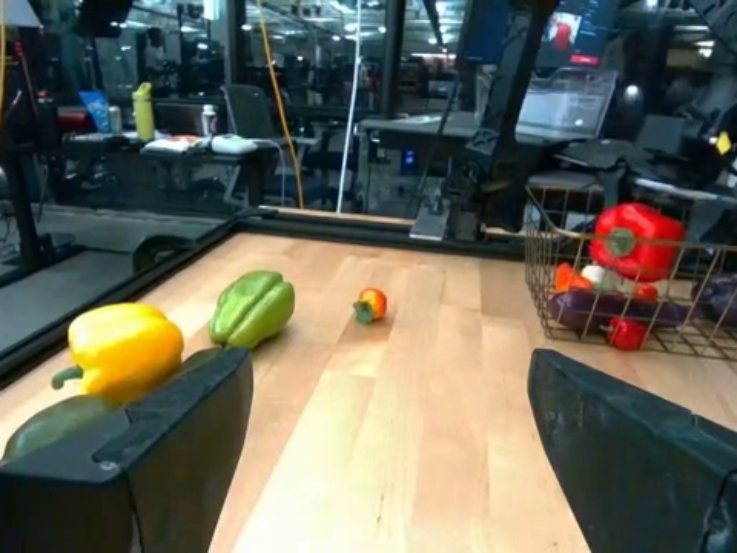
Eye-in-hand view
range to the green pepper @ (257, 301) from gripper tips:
369 mm
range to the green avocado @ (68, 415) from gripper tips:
281 mm
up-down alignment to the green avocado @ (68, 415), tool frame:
down 128 mm
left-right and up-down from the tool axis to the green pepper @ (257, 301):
left 100 mm, down 121 mm
